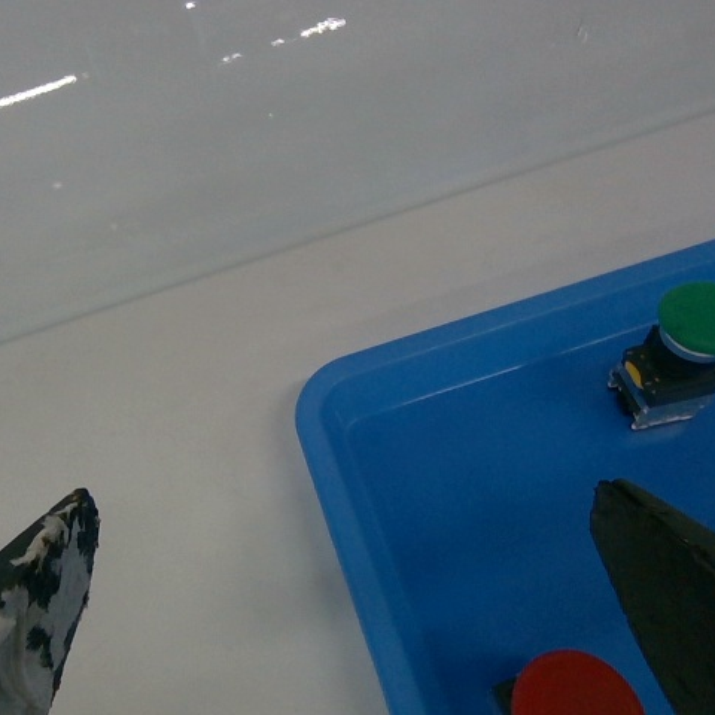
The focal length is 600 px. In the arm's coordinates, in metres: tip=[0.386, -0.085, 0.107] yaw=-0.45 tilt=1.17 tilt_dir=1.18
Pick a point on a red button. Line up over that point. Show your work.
Red button: pixel (574, 687)
Going straight down, the gripper lands at: (382, 678)
Offset right in the picture ≈ 0.060 m
Offset up in the picture ≈ -0.011 m
Picture right, in the arm's axes = (cos(yaw), sin(yaw)) = (cos(-0.45), sin(-0.45)) = (0.900, -0.435)
Picture up, in the arm's axes = (-sin(yaw), cos(yaw)) = (0.435, 0.900)
Move = offset right × picture right + offset up × picture up = 0.060 × (0.900, -0.435) + (-0.011) × (0.435, 0.900) = (0.049, -0.036) m
Goal = tip + move = (0.386, -0.085) + (0.049, -0.036) = (0.435, -0.121) m
Distance to move = √(0.049² + (-0.036)²) = 0.061 m
Lined up before moving (within 0.02 m)? 0.061 ≥ 0.02, so no
